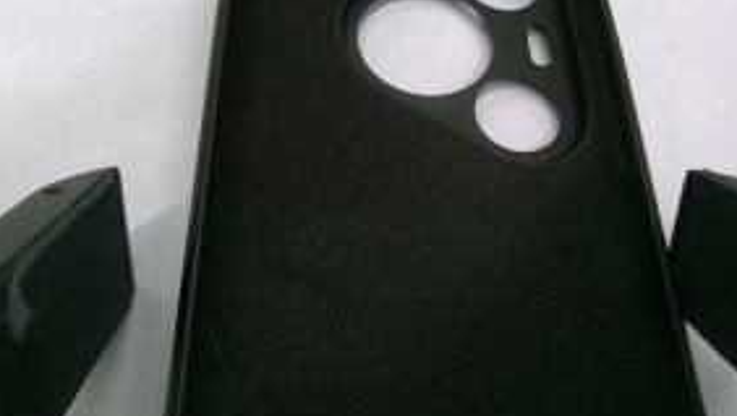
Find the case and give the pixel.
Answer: (x=411, y=236)
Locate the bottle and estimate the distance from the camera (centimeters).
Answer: Can't see any bottle
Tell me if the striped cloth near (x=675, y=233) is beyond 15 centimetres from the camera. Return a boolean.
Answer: Not in frame
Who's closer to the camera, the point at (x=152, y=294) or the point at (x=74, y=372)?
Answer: The point at (x=74, y=372)
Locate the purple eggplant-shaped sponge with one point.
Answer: No purple eggplant-shaped sponge in this image
